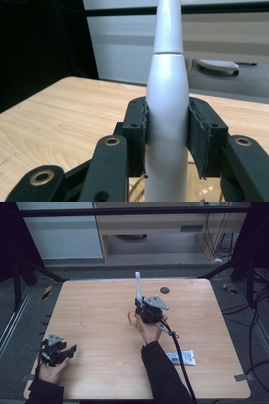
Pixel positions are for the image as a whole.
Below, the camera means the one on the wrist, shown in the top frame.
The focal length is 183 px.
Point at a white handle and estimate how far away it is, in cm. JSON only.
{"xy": [166, 126], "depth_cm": 9.4}
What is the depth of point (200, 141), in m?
0.082
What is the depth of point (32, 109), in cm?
40.1
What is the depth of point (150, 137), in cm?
9.7
